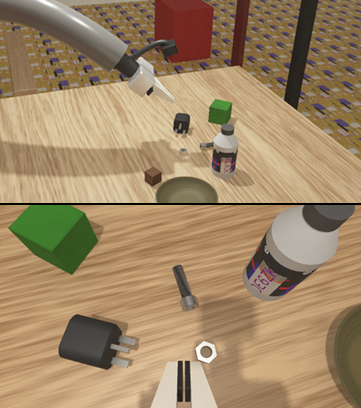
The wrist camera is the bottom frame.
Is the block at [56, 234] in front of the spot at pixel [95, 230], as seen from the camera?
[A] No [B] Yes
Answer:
B
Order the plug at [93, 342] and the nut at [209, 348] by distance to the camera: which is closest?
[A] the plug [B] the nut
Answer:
A
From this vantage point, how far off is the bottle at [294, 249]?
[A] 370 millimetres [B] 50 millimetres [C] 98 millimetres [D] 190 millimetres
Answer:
D
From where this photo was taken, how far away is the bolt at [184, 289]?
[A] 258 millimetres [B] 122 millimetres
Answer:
A
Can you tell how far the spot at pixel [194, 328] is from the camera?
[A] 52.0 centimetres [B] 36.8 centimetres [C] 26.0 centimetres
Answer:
C
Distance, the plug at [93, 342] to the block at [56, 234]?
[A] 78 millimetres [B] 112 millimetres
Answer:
B
